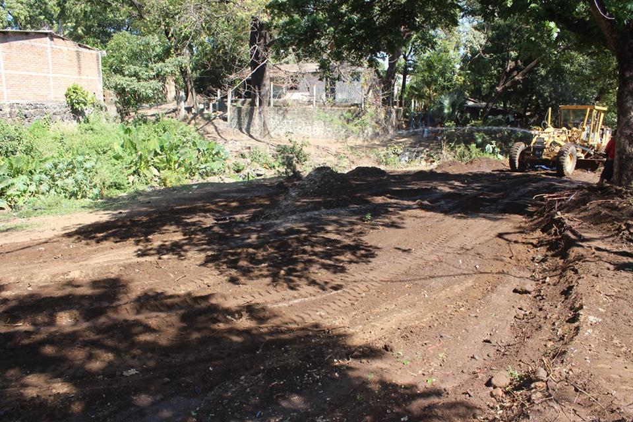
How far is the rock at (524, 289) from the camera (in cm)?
673.8
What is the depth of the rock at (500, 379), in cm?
461.7
